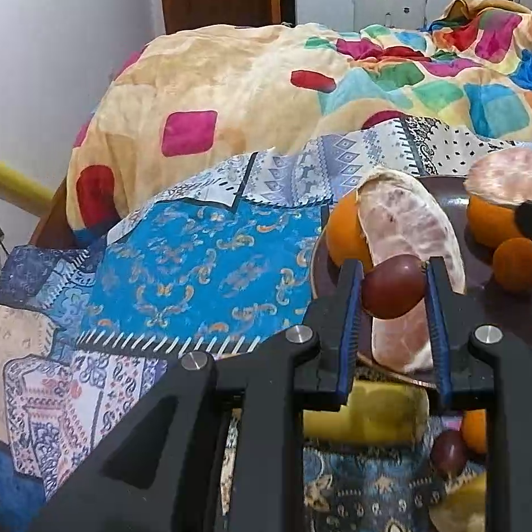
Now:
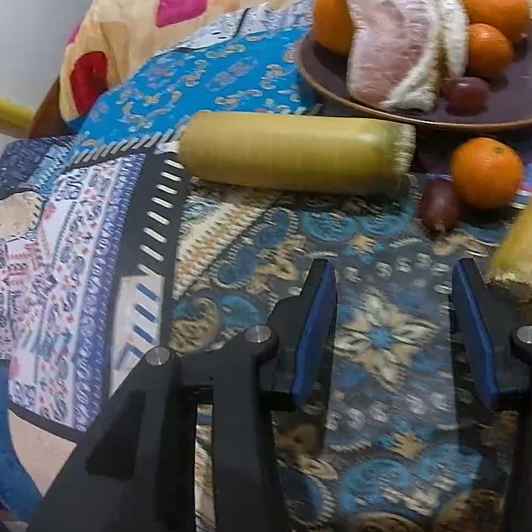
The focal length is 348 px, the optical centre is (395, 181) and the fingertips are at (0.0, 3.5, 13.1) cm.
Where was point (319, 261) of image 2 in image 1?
[347, 498]
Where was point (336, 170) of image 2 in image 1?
[365, 436]
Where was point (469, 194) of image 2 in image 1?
[475, 444]
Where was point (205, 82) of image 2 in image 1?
[218, 282]
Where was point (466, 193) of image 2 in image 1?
[472, 444]
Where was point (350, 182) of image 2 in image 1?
[376, 442]
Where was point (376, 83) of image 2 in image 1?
[400, 348]
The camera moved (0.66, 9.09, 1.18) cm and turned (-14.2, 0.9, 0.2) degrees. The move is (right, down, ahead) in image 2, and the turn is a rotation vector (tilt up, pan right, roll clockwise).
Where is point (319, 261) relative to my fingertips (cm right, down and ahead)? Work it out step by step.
Match in image 1: (347, 498)
Lens distortion: too large to triangulate
Depth by eye ≈ 11.9 cm
Right of the camera ≈ -2.7 cm
Down from the camera ≈ 2.9 cm
From the fingertips = (right, down, depth) − fingertips = (-2.7, 2.9, 11.9) − (0.0, 3.5, 13.1) = (-2.7, -0.6, -1.2) cm
Between the fingers? maybe
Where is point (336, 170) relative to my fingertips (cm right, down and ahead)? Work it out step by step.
Match in image 1: (365, 436)
Lens distortion: too large to triangulate
Depth by eye ≈ 14.6 cm
Right of the camera = (x − centre x) × depth ÷ focal length = (336 − 395) × 14.6 ÷ 348 = -2.5 cm
Down from the camera = (y − centre y) × depth ÷ focal length = (170 − 181) × 14.6 ÷ 348 = -0.5 cm
From the fingertips = (right, down, depth) − fingertips = (-2.5, -0.5, 14.6) − (0.0, 3.5, 13.1) = (-2.5, -4.0, 1.5) cm
Between the fingers? no
